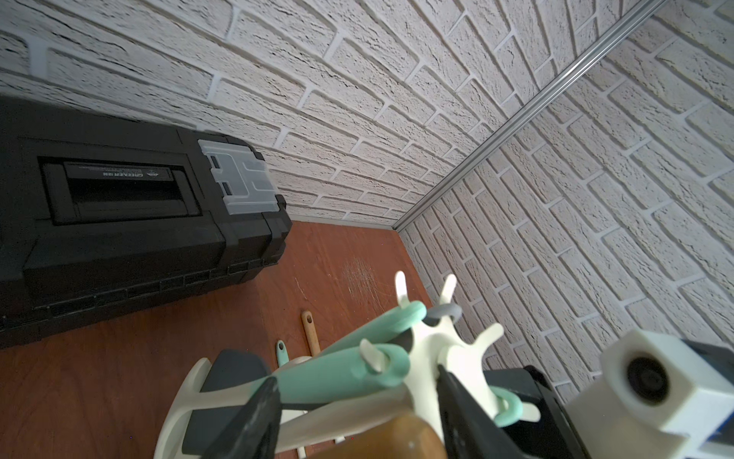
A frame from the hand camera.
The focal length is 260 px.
deeper object, the spot at [380, 235] vs the spot at [172, 282]	spot at [380, 235]
the spot at [346, 101] distance to camera (centimeters)	50
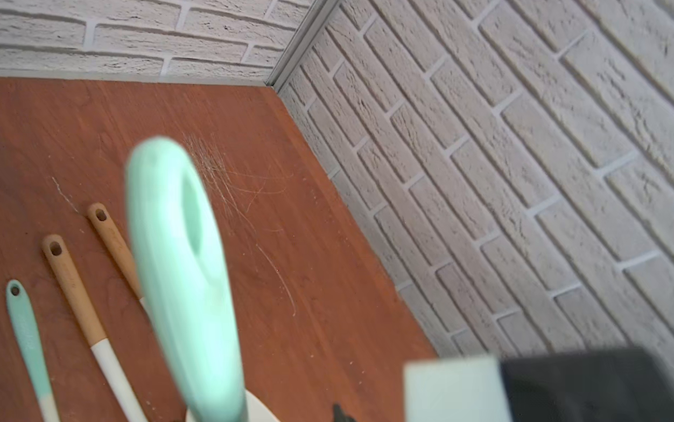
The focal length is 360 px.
deeper object, the spot at [239, 382] vs the spot at [128, 365]	spot at [128, 365]
the spot at [535, 233] distance to camera (centimeters)	61
